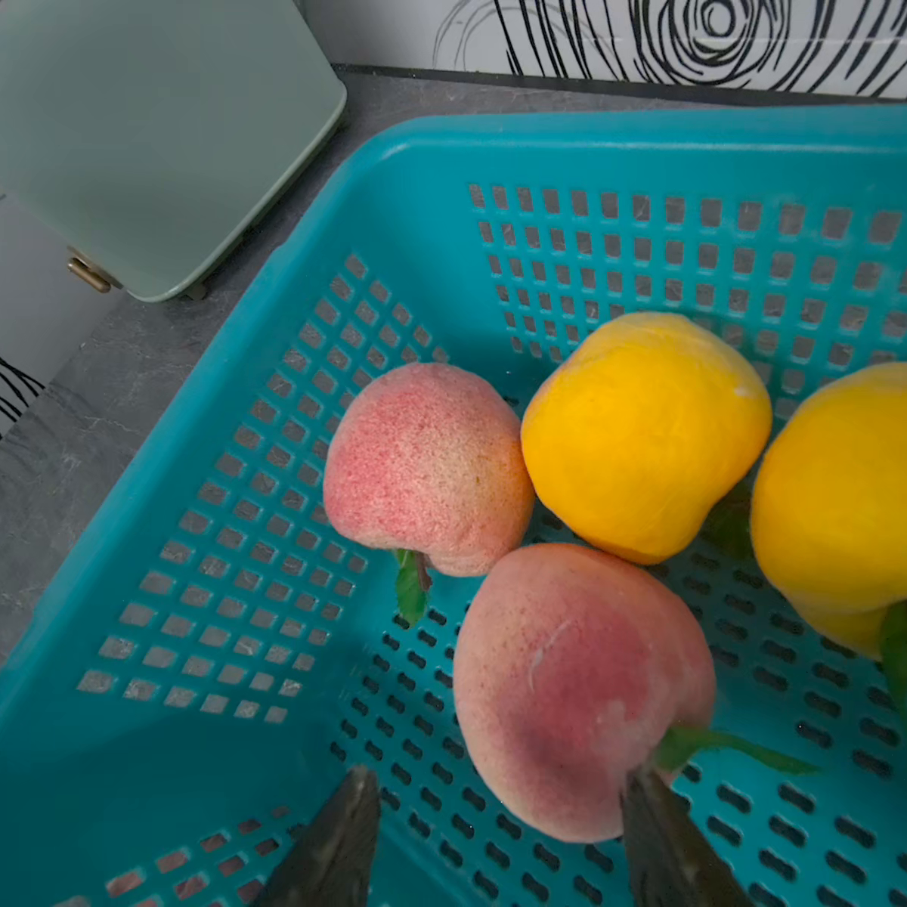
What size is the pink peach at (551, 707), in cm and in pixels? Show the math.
Actual span ≈ 6.8 cm
Edges: (488, 787), (653, 578)
Span in the image = √((653 − 488)² + (787 − 578)²) = 266 px
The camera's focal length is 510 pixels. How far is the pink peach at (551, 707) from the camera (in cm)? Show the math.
Depth = focal length × actual span / span in the image = 510 × 6.8 / 266 = 13.0 cm
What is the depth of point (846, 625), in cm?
13.9
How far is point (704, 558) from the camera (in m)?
0.192
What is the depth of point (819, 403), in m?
0.138
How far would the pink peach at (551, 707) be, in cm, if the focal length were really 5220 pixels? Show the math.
Depth = focal length × actual span / span in the image = 5220 × 6.8 / 266 = 133.4 cm
